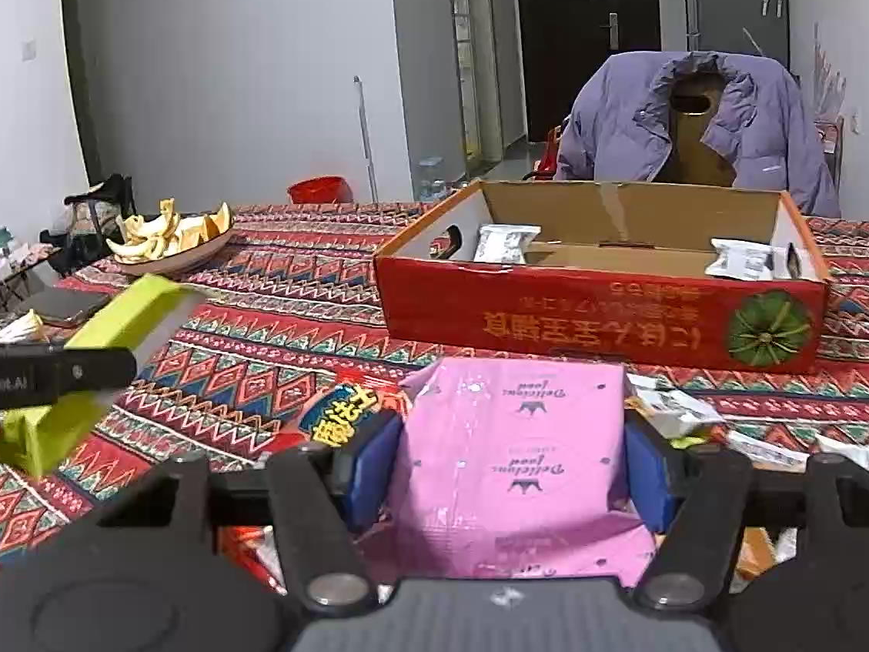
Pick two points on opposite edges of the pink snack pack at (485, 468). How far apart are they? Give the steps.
True size ≈ 4.9 cm
Opposite edges: (396, 465), (625, 473)
Size in the image = √((625 - 396)² + (473 - 465)²) = 229 px
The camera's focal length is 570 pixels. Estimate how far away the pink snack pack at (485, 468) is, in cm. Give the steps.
Distance from the camera = focal length × true size / size in the image = 570 × 4.9 / 229 = 12.2 cm
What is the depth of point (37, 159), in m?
1.961
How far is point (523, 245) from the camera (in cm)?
55.1
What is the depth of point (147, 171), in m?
3.458
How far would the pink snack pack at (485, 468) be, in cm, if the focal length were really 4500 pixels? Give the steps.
Distance from the camera = focal length × true size / size in the image = 4500 × 4.9 / 229 = 96.3 cm
